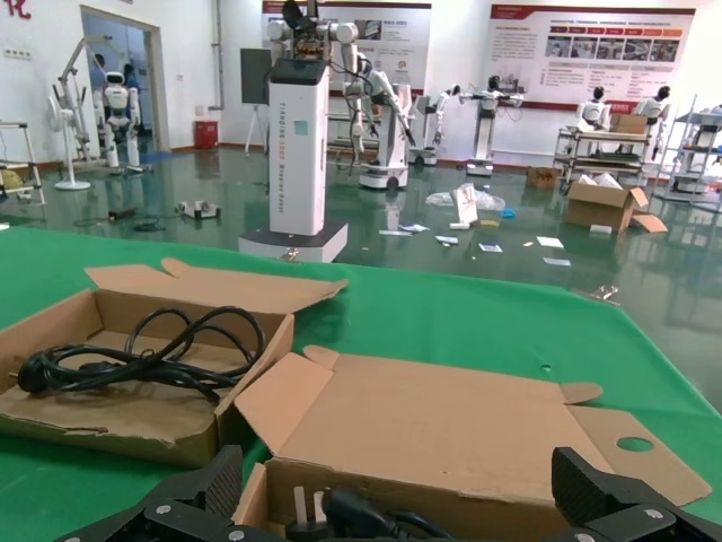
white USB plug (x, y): Not found.
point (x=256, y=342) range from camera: 51 centimeters.
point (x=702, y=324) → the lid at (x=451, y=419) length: 281 centimeters.
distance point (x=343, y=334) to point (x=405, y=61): 662 centimeters.
